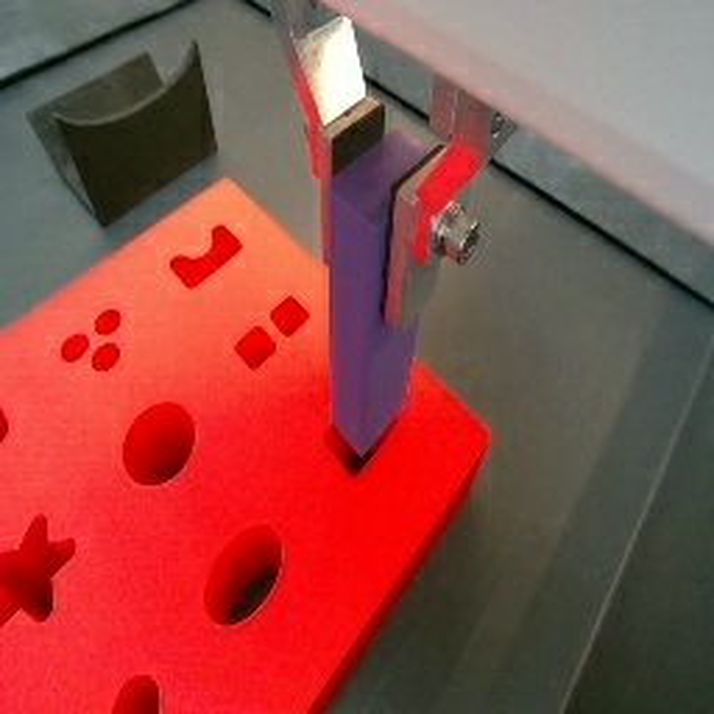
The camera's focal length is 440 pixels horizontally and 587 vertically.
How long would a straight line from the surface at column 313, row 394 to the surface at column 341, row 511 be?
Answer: My estimate is 5.1 cm.
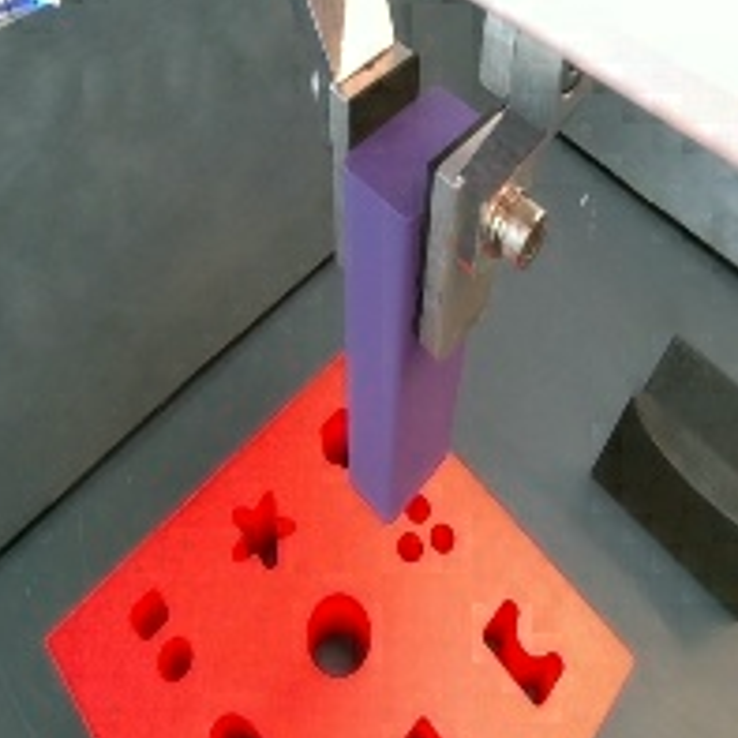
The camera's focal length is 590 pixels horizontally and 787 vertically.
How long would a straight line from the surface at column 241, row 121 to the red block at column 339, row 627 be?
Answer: My estimate is 28.5 cm.
